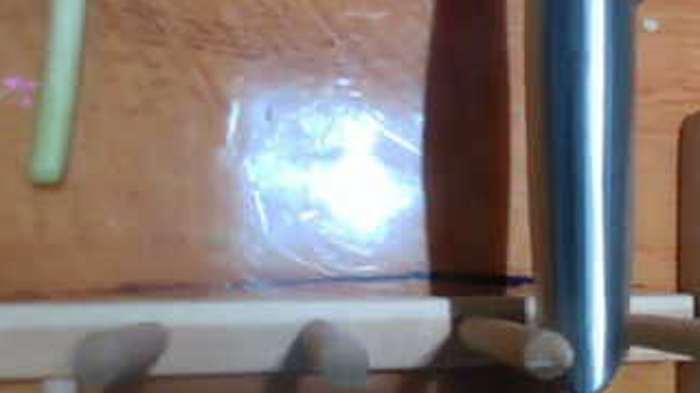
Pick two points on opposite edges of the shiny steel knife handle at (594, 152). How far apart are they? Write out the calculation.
True size ≈ 2.0 cm
Endpoints: (529, 152), (633, 152)
Size in pixels = 633 - 529 = 104 px
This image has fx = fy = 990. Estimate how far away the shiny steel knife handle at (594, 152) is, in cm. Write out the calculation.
Distance from the camera = focal length * true size / size in pixels = 990 * 2.0 / 104 = 19.0 cm
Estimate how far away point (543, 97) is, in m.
0.193
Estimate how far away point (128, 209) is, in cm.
26.9
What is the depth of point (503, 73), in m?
0.287
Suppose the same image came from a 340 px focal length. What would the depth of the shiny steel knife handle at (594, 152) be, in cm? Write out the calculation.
Distance from the camera = focal length * true size / size in pixels = 340 * 2.0 / 104 = 6.5 cm
